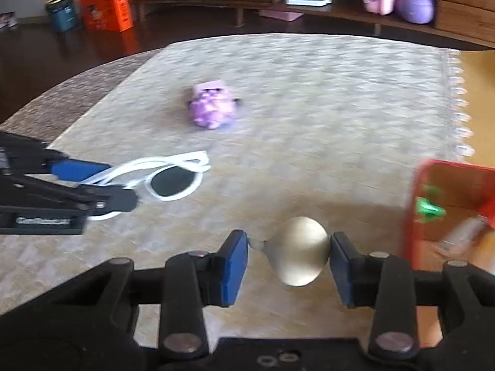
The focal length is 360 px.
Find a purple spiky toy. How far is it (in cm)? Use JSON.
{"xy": [213, 105], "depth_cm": 41.3}
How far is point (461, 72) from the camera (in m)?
0.524
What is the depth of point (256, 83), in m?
0.519
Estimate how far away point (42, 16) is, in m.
2.745
